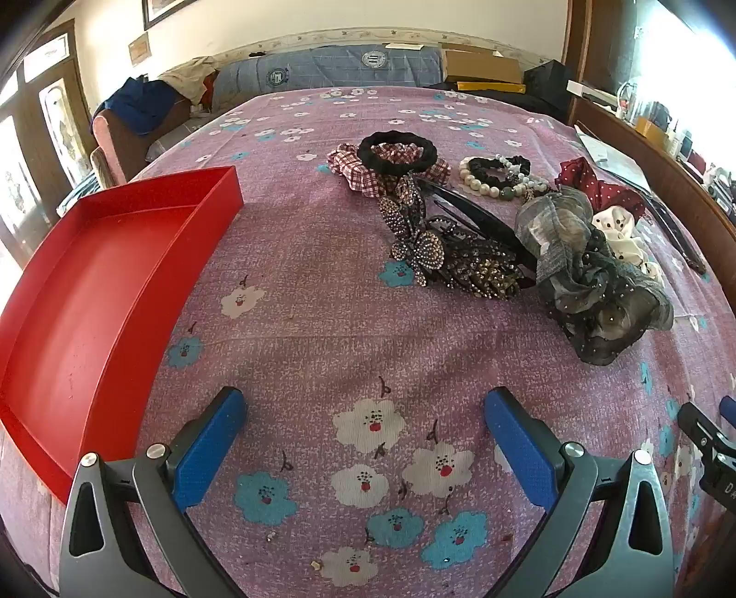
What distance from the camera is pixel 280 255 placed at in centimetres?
16.2

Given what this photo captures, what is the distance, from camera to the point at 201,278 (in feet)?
0.501

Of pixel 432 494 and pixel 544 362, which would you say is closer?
pixel 432 494

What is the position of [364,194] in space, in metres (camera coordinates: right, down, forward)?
(-0.001, -0.082, 0.194)

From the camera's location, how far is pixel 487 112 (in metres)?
0.393

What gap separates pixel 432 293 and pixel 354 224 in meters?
0.072

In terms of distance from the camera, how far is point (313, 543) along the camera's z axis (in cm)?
7.6

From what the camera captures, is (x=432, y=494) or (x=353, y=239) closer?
(x=432, y=494)

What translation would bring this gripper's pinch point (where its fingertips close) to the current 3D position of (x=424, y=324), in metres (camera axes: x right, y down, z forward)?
(0.028, -0.026, 0.003)

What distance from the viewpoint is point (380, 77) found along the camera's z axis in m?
1.101

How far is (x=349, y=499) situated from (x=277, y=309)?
0.095 metres

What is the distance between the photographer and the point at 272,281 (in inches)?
5.90

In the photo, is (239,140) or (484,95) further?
(484,95)

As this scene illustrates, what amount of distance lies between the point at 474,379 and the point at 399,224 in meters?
0.085

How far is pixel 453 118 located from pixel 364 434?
43.8cm

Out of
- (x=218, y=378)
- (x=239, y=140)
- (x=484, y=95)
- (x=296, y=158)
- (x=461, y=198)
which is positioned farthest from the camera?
(x=484, y=95)

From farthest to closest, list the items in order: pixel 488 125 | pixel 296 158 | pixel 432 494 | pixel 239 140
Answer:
1. pixel 488 125
2. pixel 239 140
3. pixel 296 158
4. pixel 432 494

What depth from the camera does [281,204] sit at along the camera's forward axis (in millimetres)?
196

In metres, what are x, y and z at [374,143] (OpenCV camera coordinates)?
(0.006, -0.125, 0.189)

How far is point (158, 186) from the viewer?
0.182 metres

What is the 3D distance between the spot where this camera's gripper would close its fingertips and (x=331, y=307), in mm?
40

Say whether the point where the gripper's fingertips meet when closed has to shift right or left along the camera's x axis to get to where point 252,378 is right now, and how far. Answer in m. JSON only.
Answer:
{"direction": "left", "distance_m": 0.050}

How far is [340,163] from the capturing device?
0.637 feet

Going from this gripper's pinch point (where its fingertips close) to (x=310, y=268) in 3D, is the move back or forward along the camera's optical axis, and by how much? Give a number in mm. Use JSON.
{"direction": "forward", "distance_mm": 24}

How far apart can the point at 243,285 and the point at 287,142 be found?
22.3 cm

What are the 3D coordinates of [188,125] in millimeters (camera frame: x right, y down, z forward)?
(-1091, -1113, 1208)
